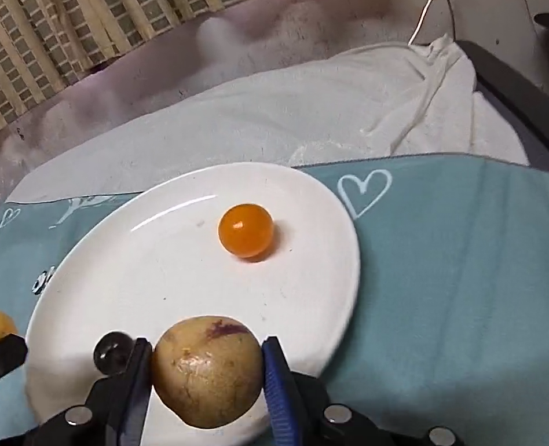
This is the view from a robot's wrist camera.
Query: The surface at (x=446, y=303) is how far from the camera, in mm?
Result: 167 mm
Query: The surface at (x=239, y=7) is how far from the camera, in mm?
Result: 843 mm
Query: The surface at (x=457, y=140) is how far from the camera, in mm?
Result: 254 mm
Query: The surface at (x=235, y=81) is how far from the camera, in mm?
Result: 528 mm
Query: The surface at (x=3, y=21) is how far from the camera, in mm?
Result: 678 mm
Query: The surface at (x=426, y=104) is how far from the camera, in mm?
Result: 314 mm
